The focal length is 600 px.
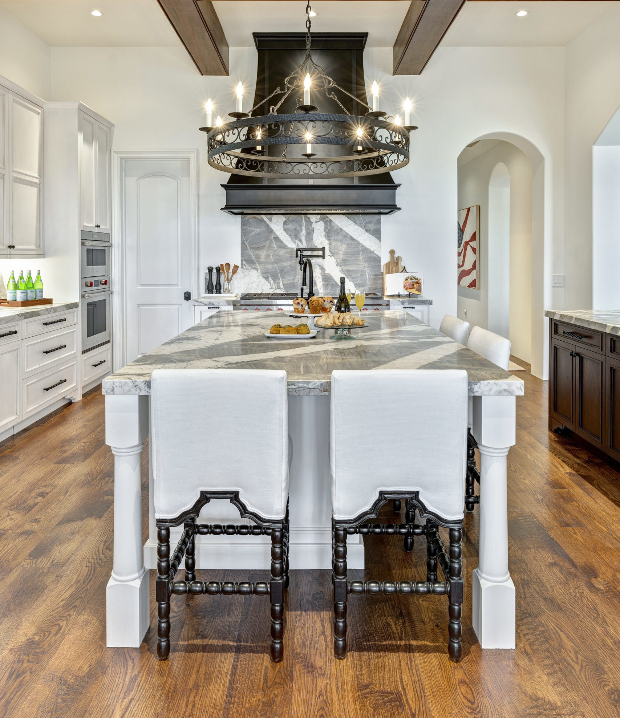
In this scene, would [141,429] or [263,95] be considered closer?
[141,429]

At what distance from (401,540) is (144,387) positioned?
4.71 feet

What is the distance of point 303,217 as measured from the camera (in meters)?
6.09

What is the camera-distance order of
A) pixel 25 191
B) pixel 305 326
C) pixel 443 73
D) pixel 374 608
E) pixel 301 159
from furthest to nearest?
1. pixel 443 73
2. pixel 25 191
3. pixel 301 159
4. pixel 305 326
5. pixel 374 608

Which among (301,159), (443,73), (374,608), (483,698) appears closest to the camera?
(483,698)

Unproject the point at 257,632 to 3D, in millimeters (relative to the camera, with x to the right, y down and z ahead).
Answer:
(-171, 890, 1951)

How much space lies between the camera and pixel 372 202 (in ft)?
18.6

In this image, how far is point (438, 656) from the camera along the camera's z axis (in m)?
1.82

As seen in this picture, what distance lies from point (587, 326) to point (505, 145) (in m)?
4.72

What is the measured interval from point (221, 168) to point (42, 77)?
146 inches

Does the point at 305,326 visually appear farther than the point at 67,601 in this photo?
Yes

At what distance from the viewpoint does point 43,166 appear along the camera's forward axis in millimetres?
5172

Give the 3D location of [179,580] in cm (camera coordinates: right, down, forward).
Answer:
(-47, 81, 218)

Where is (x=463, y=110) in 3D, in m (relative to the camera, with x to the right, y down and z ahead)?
(1.53, -2.48, 6.00)

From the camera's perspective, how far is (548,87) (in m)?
5.99

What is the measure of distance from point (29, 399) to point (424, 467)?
3.59 metres

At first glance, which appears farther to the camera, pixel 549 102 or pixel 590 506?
pixel 549 102

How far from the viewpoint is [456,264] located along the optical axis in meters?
6.14

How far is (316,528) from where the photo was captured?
2340 mm

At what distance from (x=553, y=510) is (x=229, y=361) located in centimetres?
183

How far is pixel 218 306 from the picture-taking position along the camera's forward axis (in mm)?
5430

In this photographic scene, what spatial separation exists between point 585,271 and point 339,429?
471cm

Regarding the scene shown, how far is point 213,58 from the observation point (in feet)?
17.9
